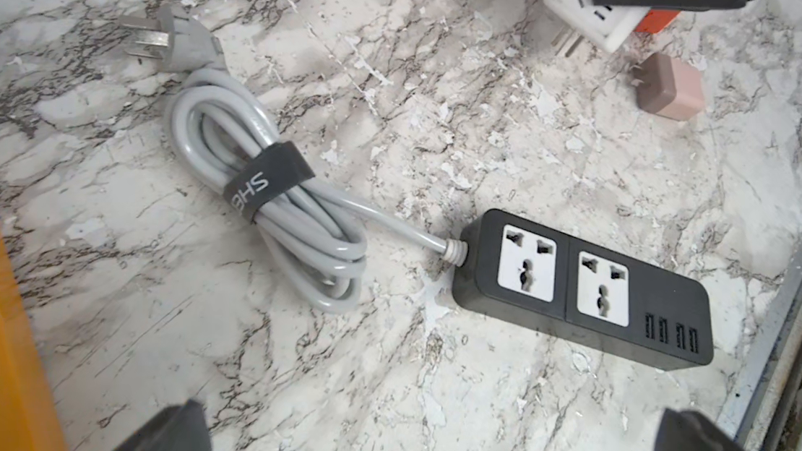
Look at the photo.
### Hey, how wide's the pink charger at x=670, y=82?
about 5.0 cm

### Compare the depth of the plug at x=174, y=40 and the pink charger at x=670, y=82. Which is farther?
the pink charger

